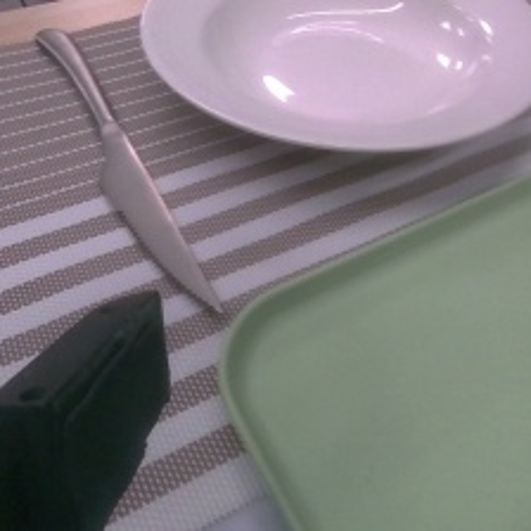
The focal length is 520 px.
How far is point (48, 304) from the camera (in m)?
0.191
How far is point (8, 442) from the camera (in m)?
0.063
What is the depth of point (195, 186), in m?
0.233
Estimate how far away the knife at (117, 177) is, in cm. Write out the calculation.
Physical span ≈ 1.9 cm
Edge pixels: (103, 186), (141, 165)
Apparent span = sqrt((141 - 103)^2 + (186 - 165)^2) = 43 px
Distance from the camera = focal length * physical span / apparent span = 520 * 1.9 / 43 = 23.0 cm
